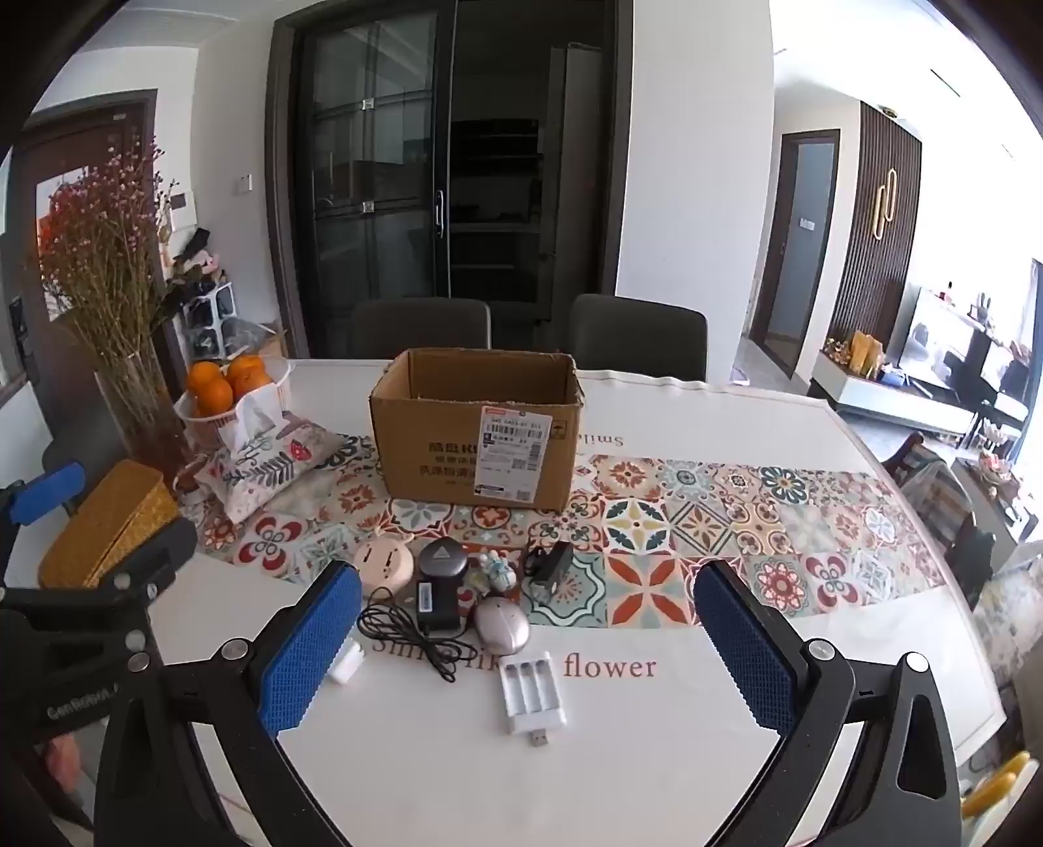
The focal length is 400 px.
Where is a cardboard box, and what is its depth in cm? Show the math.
Location: (418, 401)
Opposite edges: (371, 420), (577, 433)
Size in the image = sqrt((577 - 371)^2 + (433 - 420)^2) = 206 px
Actual size ≈ 23.8 cm
Distance = focal length * actual size / size in the image = 400 * 23.8 / 206 = 46.2 cm
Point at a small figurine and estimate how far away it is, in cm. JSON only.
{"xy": [497, 569], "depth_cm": 40.5}
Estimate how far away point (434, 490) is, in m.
0.50
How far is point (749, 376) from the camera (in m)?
2.73
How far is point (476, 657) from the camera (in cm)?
34.6
